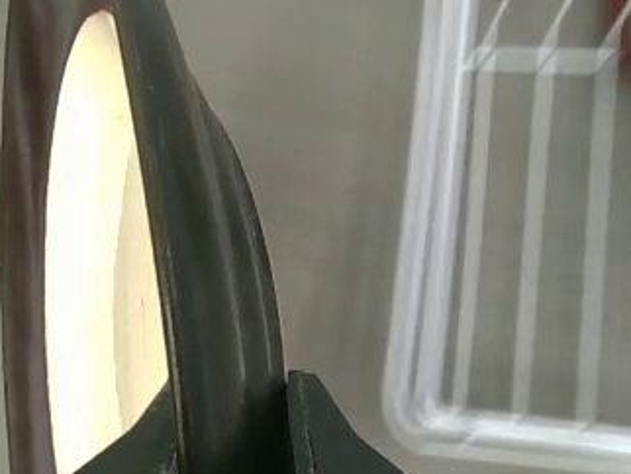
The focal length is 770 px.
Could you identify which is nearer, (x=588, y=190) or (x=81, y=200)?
(x=81, y=200)

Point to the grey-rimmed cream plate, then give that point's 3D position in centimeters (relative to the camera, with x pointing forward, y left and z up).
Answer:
(126,279), at (20.5, 5.1, -1.1)

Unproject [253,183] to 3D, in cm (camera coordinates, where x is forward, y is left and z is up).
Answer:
(45.2, 3.7, 3.1)

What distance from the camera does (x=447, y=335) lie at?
1.343 feet

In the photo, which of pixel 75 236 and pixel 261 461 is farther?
pixel 75 236

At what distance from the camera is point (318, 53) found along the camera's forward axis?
469mm

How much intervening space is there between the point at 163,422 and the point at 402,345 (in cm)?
31.4

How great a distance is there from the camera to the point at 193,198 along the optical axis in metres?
0.10

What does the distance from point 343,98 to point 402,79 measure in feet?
0.12

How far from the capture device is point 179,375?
89mm

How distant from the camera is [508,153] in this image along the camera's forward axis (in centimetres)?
43.3

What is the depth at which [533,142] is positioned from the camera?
1.419ft

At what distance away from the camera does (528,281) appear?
411 mm

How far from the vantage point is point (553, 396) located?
39.2 centimetres

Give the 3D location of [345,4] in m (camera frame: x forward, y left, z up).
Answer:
(0.475, -0.018, 0.139)

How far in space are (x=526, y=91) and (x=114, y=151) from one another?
0.30m

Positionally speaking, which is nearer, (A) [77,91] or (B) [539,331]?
(A) [77,91]

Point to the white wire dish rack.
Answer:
[498, 220]

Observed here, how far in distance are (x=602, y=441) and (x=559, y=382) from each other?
0.114ft
